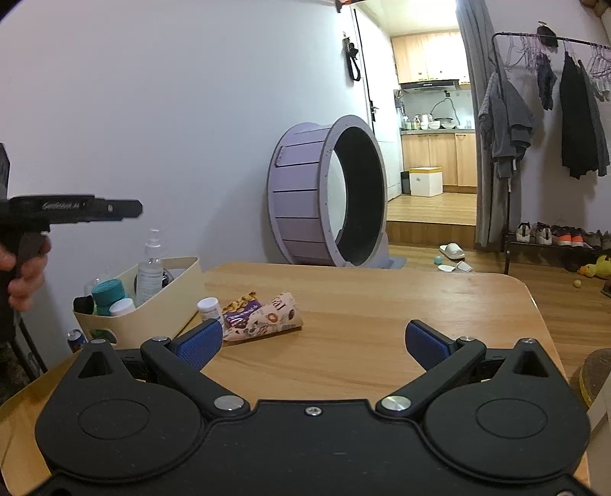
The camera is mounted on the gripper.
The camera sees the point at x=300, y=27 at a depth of 1.4 meters.
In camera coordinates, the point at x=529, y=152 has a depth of 1.3 meters.
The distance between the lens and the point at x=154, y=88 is 0.8 meters.
